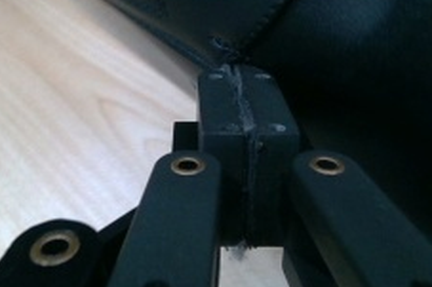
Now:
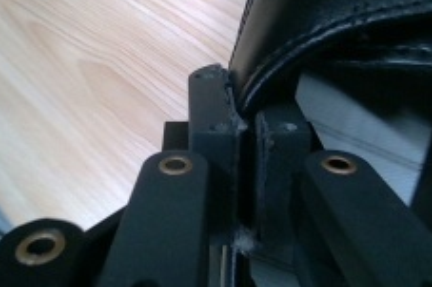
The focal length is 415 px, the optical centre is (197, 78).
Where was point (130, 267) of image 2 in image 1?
on the gripper
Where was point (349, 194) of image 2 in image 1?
on the gripper
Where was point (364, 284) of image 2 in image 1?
on the gripper
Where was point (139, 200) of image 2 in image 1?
on the gripper
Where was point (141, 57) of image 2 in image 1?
out of view
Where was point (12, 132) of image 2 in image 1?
out of view
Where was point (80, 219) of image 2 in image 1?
out of view
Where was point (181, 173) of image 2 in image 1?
on the gripper
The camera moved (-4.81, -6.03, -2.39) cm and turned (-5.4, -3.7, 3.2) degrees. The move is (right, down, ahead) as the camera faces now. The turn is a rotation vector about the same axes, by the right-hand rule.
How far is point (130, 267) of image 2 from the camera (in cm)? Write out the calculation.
In image 1: it moves with the camera, so can't triangulate
Estimated depth ≈ 5.2 cm
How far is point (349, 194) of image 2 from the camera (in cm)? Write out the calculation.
In image 1: it moves with the camera, so can't triangulate
Estimated depth ≈ 6.6 cm
